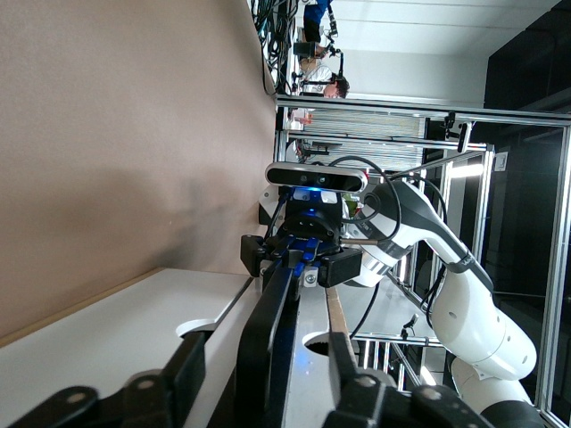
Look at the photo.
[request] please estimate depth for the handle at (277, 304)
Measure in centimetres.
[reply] Roughly 17.9 centimetres
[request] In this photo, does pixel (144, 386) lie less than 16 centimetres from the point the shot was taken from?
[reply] Yep
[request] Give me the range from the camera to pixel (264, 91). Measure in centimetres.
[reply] Roughly 109.2 centimetres
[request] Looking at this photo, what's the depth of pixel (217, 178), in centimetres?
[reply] Roughly 63.3 centimetres
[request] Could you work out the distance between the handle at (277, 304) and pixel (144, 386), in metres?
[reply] Roughly 0.080 metres
